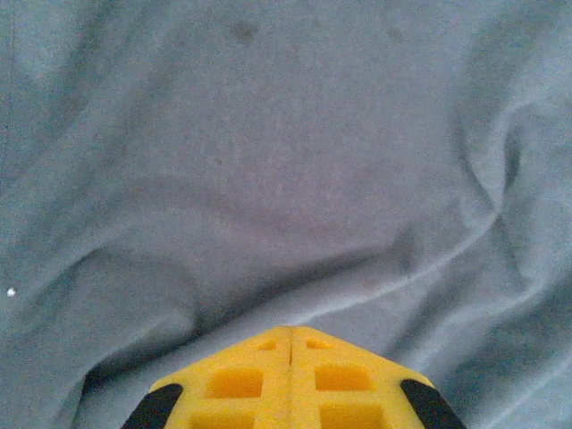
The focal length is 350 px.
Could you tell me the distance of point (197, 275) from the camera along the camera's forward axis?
168 mm

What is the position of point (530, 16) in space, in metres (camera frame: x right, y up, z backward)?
(0.134, 0.109, -0.192)

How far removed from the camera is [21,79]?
13.7cm

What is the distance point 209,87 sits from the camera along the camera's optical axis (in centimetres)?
15.5

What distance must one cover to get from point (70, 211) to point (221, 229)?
6.5 centimetres

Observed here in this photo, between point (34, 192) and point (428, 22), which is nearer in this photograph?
point (34, 192)

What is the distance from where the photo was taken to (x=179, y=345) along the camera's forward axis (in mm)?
172

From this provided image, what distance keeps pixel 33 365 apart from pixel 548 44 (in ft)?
1.025

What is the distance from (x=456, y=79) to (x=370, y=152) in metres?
0.063

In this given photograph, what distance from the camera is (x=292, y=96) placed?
0.543 feet

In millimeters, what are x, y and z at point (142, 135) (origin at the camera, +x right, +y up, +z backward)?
(-62, 34, -151)

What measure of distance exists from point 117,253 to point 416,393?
139mm

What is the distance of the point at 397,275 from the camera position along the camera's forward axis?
0.645 ft

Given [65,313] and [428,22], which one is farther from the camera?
[428,22]

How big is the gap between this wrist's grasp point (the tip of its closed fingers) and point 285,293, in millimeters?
87

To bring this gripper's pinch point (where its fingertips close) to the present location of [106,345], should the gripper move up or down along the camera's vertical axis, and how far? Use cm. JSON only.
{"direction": "down", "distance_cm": 2.6}

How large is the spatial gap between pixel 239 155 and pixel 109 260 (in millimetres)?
75

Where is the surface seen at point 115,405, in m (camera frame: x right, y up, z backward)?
(-0.083, -0.092, -0.168)

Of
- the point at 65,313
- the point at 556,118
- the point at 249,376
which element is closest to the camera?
the point at 249,376

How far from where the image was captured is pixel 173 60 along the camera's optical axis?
15.0cm

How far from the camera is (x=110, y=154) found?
0.149 meters

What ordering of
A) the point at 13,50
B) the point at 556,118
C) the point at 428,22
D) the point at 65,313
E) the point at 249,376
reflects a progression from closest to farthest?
the point at 249,376
the point at 13,50
the point at 65,313
the point at 428,22
the point at 556,118

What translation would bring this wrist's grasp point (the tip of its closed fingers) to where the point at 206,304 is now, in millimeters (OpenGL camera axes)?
(-41, -9, -78)

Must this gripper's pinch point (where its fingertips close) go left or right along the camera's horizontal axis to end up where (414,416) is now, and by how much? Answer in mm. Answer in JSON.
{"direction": "right", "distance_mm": 18}

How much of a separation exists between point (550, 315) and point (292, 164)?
0.208 m

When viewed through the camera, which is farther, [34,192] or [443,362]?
[443,362]

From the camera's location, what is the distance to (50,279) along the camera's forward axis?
15.1cm
